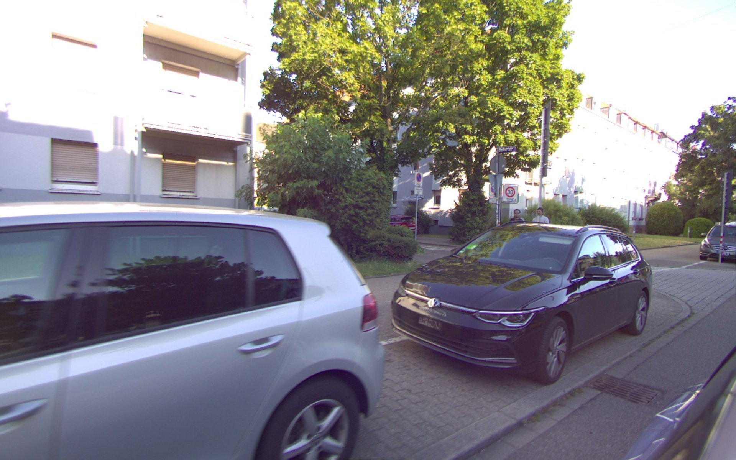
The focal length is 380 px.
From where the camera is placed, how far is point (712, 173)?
77.0 feet

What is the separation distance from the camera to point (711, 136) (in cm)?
2051

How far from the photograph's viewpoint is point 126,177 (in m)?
11.5

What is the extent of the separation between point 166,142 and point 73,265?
39.8 feet

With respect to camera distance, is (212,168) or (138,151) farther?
(212,168)

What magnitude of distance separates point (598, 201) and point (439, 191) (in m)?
14.0

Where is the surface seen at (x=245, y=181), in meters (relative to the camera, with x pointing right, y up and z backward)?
(-4.25, 1.54, -13.73)

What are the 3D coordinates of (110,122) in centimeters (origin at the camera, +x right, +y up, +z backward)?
(-739, 291, -1115)

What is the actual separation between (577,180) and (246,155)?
29.6 meters

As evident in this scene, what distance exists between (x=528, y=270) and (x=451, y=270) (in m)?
0.79

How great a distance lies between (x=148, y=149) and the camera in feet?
38.7

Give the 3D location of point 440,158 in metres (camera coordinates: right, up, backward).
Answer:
(4.89, 4.09, -24.13)

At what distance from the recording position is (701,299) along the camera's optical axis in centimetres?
751

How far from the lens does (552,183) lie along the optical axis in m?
28.3

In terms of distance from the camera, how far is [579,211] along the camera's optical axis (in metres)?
26.5

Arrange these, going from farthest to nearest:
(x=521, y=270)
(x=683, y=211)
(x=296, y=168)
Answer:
1. (x=683, y=211)
2. (x=296, y=168)
3. (x=521, y=270)

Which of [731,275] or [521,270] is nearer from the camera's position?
[521,270]

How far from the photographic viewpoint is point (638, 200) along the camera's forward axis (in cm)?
4266

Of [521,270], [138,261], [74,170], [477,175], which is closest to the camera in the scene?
[138,261]

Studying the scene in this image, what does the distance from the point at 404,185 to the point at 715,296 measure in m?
25.5

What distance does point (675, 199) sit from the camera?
40.6 m

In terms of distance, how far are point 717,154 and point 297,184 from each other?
22652mm
